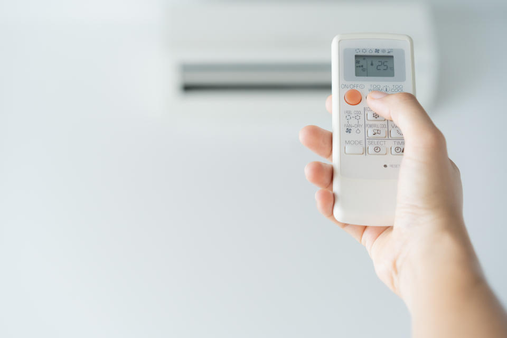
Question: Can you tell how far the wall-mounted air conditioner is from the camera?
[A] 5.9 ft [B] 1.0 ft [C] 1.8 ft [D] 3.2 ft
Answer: A

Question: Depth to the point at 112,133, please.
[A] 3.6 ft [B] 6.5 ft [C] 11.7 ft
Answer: B

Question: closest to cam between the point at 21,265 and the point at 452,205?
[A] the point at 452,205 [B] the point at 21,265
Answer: A

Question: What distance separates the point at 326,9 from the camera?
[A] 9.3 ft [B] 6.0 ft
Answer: B

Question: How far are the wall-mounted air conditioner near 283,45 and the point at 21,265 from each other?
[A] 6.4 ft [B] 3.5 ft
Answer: B

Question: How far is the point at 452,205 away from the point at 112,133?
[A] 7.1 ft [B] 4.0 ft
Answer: B

